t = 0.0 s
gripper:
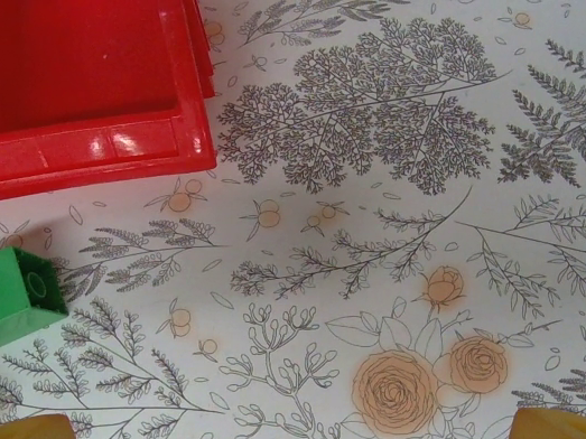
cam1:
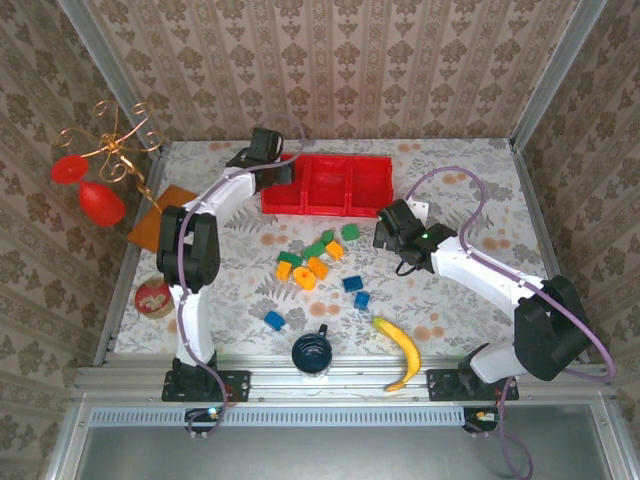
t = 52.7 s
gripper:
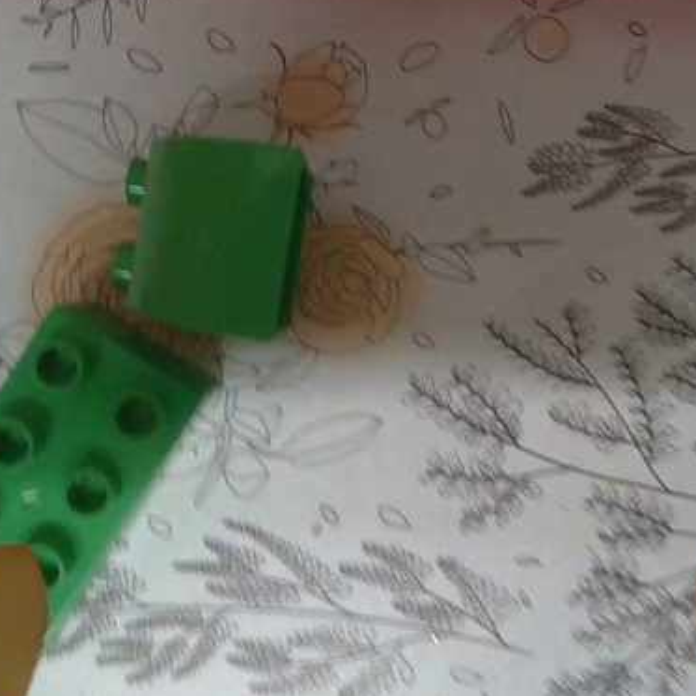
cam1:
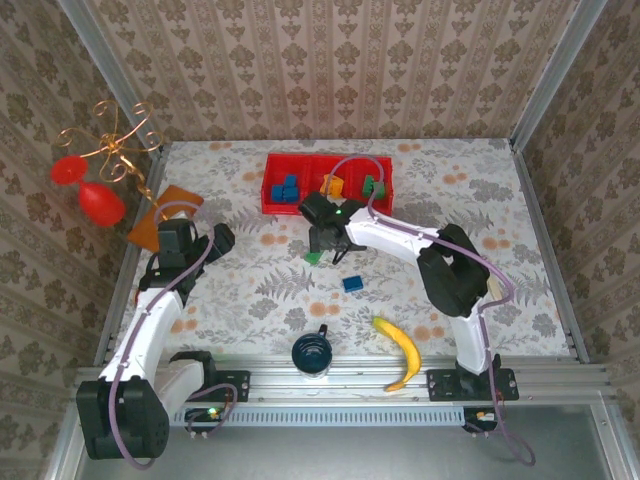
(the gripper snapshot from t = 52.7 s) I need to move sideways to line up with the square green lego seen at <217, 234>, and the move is 2.5 centimeters left.
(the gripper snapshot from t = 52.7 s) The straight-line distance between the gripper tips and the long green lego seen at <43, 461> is 6.8 centimeters.
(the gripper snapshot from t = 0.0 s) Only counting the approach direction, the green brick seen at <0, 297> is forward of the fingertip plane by 9.7 centimeters.
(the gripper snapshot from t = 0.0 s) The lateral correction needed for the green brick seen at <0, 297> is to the left.
